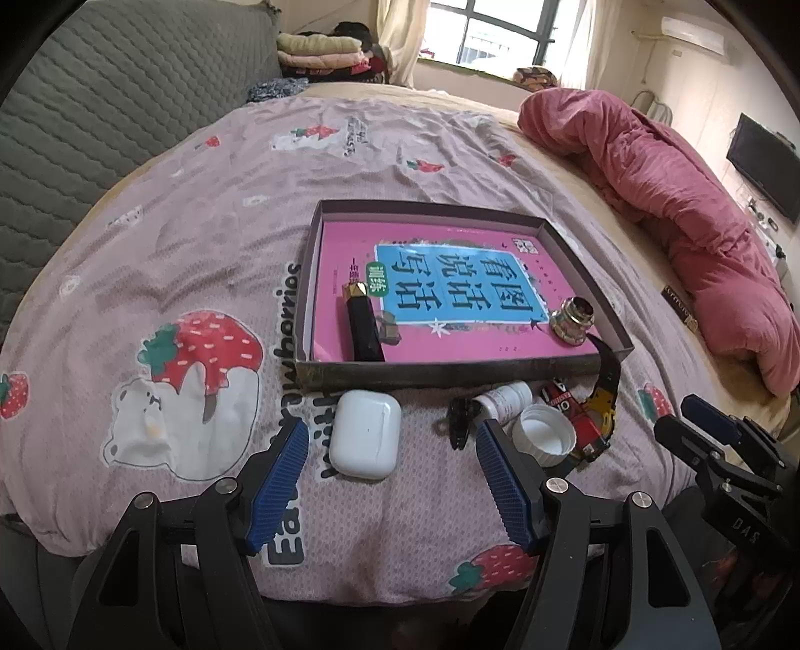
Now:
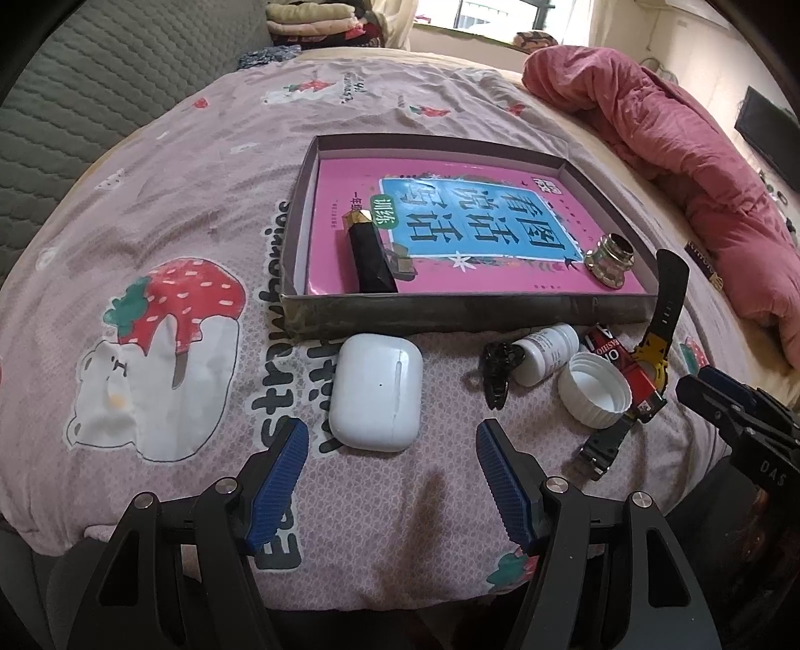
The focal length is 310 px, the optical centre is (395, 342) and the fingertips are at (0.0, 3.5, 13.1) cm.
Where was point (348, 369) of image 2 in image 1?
[343, 416]
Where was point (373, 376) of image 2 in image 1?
[363, 423]
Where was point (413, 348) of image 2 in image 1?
[394, 401]
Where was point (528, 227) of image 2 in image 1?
[501, 291]
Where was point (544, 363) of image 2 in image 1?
[497, 415]
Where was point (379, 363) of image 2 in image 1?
[367, 413]
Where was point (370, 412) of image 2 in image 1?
[360, 448]
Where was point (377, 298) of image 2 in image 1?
[368, 365]
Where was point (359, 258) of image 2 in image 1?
[355, 330]
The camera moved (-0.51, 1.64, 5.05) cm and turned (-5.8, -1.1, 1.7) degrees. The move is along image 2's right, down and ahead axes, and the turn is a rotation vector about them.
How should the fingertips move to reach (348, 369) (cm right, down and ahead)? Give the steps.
Same point in image 1: (343, 416)
Lens distortion: too large to triangulate
Depth ≈ 14.8 cm
Right of the camera = (x − centre x) × depth ÷ focal length = (348 − 395) × 14.8 ÷ 310 = -2.2 cm
Down from the camera = (y − centre y) × depth ÷ focal length = (369 − 342) × 14.8 ÷ 310 = 1.3 cm
Offset = (right, down, depth) − fingertips = (-2.2, 1.3, 14.8) − (0.0, 3.5, 13.1) = (-2.2, -2.2, 1.7) cm
Between the fingers? no
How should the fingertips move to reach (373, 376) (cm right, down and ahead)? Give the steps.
Same point in image 1: (363, 423)
Lens distortion: too large to triangulate
Depth ≈ 14.8 cm
Right of the camera = (x − centre x) × depth ÷ focal length = (373 − 395) × 14.8 ÷ 310 = -1.1 cm
Down from the camera = (y − centre y) × depth ÷ focal length = (376 − 342) × 14.8 ÷ 310 = 1.6 cm
Offset = (right, down, depth) − fingertips = (-1.1, 1.6, 14.8) − (0.0, 3.5, 13.1) = (-1.1, -1.9, 1.7) cm
Between the fingers? no
